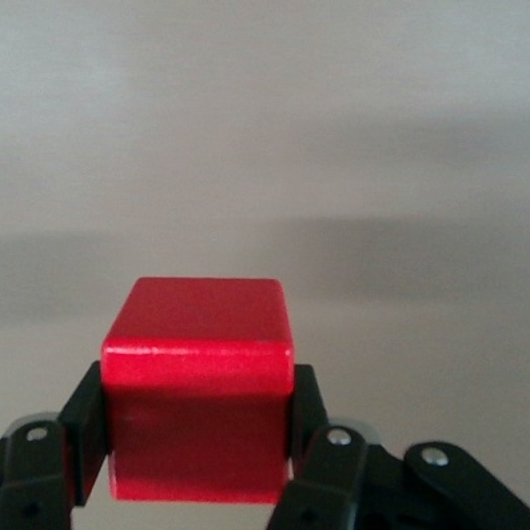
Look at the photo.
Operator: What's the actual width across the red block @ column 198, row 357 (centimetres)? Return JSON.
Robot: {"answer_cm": 4.9}
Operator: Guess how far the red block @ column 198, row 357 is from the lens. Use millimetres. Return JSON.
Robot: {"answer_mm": 132}
